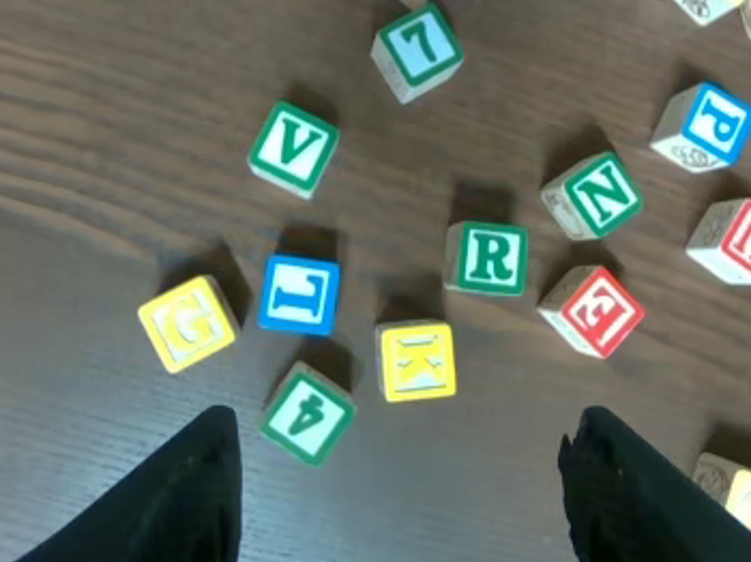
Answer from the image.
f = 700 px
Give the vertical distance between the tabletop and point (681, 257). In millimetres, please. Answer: 0 millimetres
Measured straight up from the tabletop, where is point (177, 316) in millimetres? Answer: 31 millimetres
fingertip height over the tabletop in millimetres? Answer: 227 millimetres
